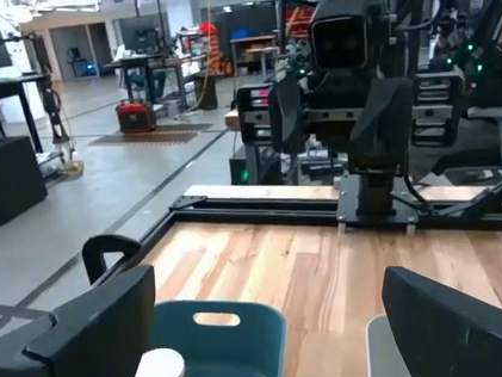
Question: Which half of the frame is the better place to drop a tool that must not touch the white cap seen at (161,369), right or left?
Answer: Right.

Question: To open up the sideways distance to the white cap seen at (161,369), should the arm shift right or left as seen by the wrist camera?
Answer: Right.

